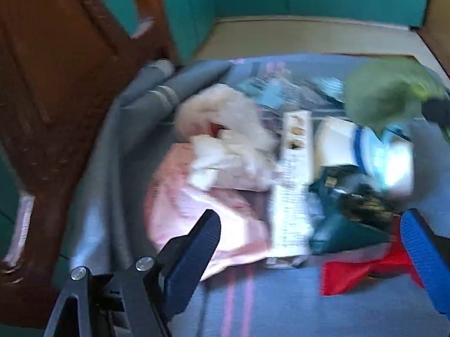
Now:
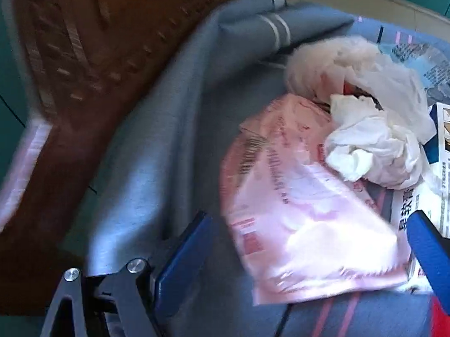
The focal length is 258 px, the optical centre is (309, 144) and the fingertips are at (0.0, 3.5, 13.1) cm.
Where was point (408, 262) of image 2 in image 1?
[266, 238]
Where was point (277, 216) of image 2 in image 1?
[178, 227]
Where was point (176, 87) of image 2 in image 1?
[101, 159]
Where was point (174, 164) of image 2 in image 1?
[110, 207]
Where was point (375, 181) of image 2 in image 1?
[239, 188]
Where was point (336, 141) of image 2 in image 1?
[194, 168]
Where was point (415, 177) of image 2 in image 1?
[267, 177]
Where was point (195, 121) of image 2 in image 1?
[119, 178]
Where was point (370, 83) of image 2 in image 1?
[224, 119]
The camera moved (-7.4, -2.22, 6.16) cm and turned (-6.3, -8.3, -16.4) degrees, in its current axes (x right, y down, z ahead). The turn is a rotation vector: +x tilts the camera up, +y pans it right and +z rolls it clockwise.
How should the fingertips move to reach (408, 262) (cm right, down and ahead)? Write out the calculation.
In image 1: (266, 238)
Lens distortion: too large to triangulate
Depth by eye ~ 12.4 cm
Right of the camera ~ 5.5 cm
Down from the camera ~ 6.6 cm
Offset = (right, down, depth) - fingertips = (5.5, 6.6, 12.4) - (0.0, 3.5, 13.1) = (5.5, 3.1, -0.7) cm
Between the fingers? no
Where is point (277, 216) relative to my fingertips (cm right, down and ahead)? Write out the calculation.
In image 1: (178, 227)
Lens distortion: too large to triangulate
Depth by eye ~ 13.2 cm
Right of the camera ~ -1.7 cm
Down from the camera ~ 3.9 cm
Offset = (right, down, depth) - fingertips = (-1.7, 3.9, 13.2) - (0.0, 3.5, 13.1) = (-1.7, 0.4, 0.1) cm
Between the fingers? yes
